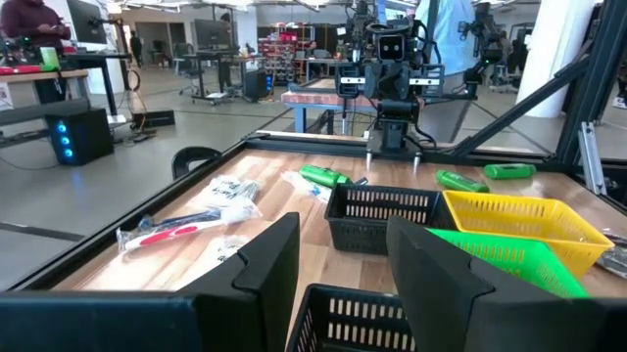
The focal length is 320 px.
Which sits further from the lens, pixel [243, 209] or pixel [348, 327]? pixel [243, 209]
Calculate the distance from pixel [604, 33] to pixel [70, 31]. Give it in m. approximately 3.98m
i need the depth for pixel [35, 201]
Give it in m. approximately 2.17m
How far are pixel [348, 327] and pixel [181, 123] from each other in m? approximately 4.12m
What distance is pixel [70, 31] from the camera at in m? approximately 3.04m
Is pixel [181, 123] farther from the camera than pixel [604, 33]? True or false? true
